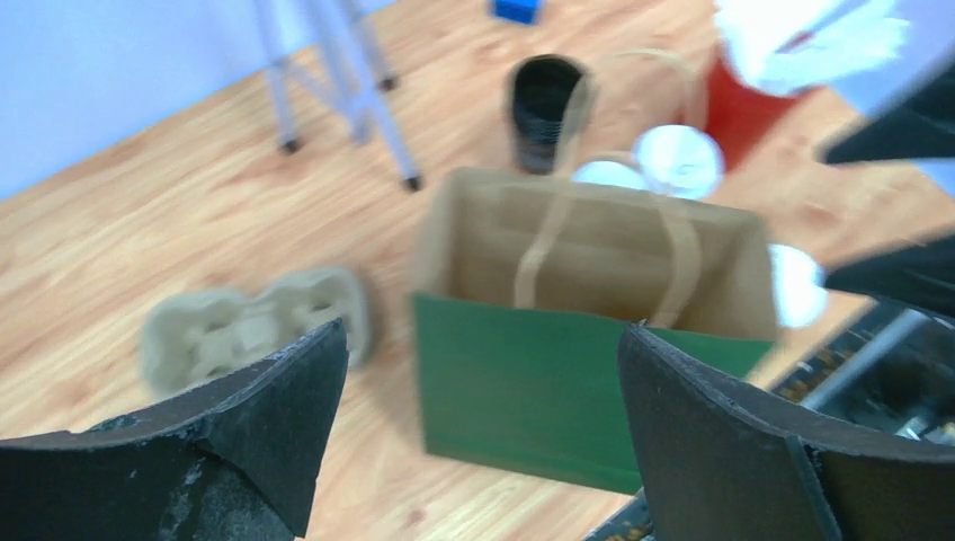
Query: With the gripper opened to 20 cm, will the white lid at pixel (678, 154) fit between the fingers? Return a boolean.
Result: True
